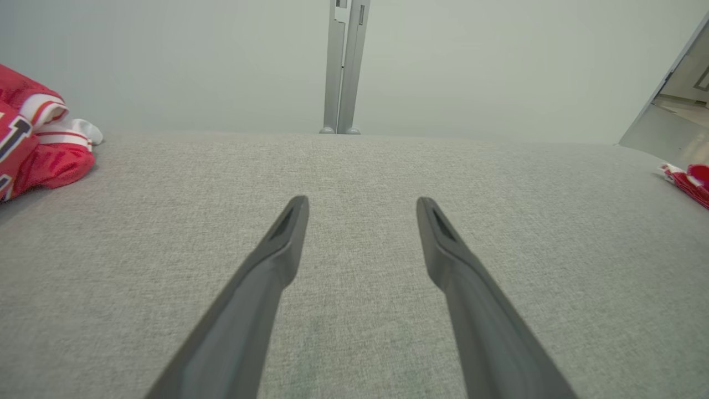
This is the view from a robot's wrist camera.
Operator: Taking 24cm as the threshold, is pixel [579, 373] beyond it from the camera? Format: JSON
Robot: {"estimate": false}
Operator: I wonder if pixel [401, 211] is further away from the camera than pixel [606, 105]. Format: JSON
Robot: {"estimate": false}
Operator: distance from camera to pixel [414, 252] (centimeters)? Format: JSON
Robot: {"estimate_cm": 19.3}
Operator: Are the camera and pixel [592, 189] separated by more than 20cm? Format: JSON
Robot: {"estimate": true}
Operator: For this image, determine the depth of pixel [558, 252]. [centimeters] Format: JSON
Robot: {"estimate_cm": 21.3}
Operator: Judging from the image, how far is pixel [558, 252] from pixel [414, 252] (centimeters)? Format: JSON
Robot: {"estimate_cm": 12.3}
